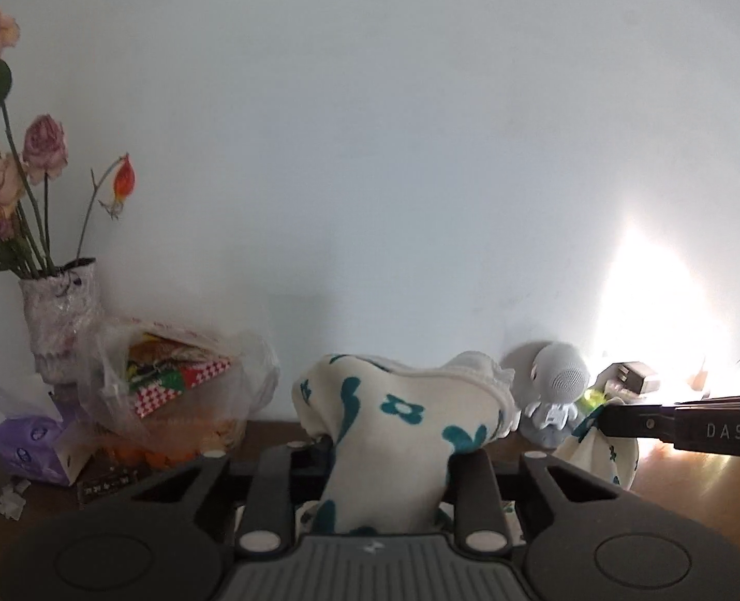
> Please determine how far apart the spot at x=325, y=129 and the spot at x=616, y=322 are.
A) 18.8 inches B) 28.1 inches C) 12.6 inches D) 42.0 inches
A) 18.8 inches
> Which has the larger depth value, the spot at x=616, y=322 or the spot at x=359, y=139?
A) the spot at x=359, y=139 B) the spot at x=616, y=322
B) the spot at x=616, y=322
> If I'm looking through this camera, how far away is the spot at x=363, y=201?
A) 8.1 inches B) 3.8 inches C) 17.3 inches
C) 17.3 inches
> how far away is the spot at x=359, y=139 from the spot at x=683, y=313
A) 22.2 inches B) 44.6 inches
A) 22.2 inches
